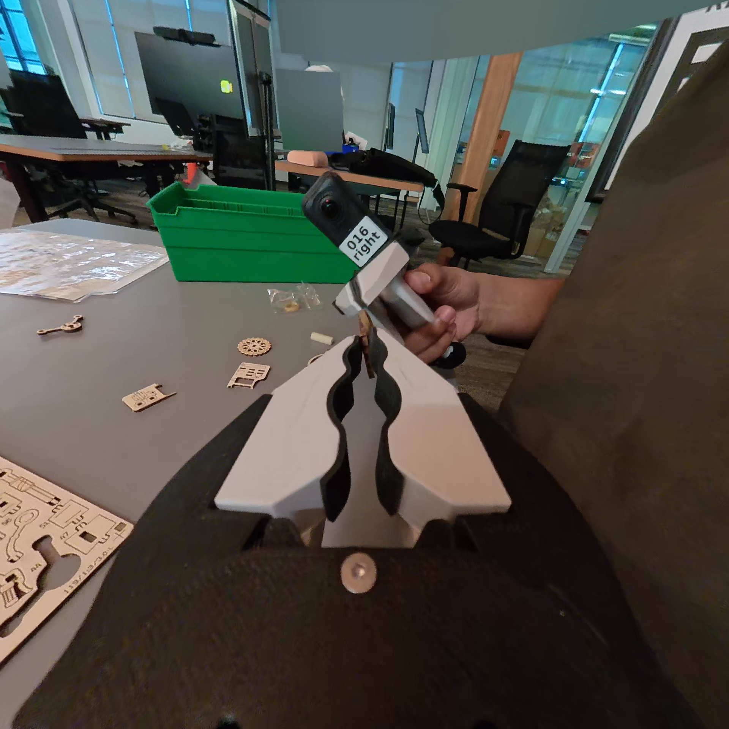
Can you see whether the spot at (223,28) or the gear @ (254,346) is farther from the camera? spot at (223,28)
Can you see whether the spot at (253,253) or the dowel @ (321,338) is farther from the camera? spot at (253,253)
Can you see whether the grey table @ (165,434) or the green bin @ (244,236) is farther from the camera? green bin
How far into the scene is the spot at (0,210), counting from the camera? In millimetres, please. 1817
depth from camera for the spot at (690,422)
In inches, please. 5.2
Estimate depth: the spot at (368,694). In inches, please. 1.5
